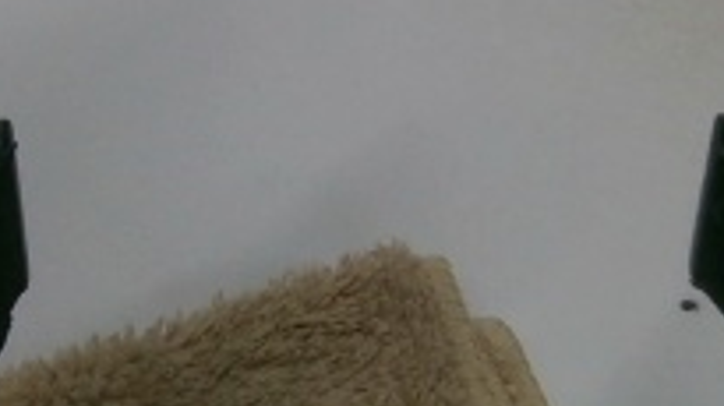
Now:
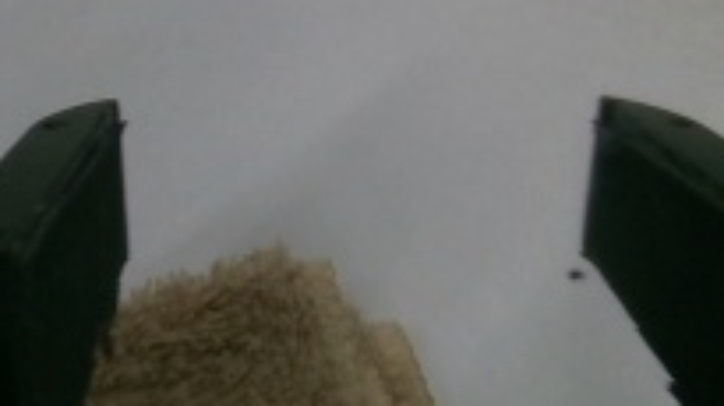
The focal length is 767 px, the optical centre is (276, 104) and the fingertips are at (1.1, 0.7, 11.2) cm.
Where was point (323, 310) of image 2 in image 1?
[443, 297]
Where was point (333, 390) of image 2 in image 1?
[456, 367]
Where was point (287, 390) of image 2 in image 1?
[414, 368]
